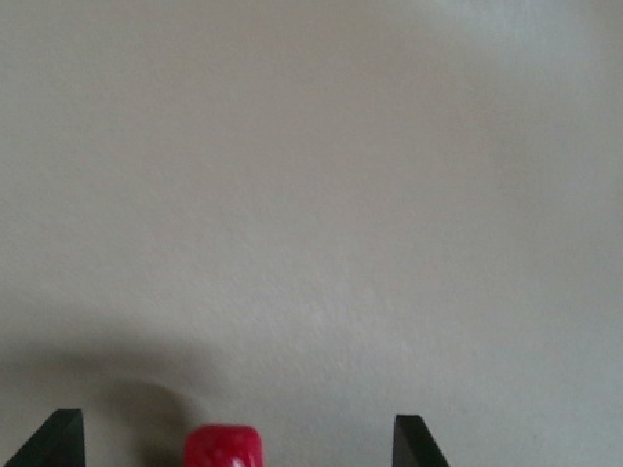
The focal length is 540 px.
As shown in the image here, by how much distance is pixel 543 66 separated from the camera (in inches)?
11.57

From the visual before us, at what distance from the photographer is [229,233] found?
21.4 centimetres

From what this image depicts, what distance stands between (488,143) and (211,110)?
5.60 inches

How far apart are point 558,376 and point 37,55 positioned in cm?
28.7

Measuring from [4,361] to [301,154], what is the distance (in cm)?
13.9

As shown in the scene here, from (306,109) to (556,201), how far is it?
0.150 m

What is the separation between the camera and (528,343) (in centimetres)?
28.0

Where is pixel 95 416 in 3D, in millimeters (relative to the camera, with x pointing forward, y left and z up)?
(188, 79, -67)

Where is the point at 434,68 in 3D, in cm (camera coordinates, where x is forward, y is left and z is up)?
(26.3, -5.9, 7.9)

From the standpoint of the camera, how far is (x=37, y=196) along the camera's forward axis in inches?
7.25

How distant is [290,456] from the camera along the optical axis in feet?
0.722

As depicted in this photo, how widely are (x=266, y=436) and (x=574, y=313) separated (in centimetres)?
18.2

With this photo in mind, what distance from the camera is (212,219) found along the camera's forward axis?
0.694 ft

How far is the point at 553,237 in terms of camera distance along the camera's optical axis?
11.45 inches

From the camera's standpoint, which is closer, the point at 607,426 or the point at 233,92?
the point at 233,92

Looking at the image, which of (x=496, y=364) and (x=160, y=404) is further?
(x=496, y=364)

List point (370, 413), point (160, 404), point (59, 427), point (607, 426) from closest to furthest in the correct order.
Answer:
point (59, 427), point (160, 404), point (370, 413), point (607, 426)

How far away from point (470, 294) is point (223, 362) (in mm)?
127

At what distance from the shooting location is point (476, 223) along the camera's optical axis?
0.269 metres

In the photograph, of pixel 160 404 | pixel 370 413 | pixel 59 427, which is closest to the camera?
pixel 59 427

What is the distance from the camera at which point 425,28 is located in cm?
26.1

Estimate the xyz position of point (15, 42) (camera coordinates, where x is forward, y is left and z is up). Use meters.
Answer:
(0.183, 0.105, 0.068)

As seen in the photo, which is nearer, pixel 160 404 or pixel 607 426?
pixel 160 404
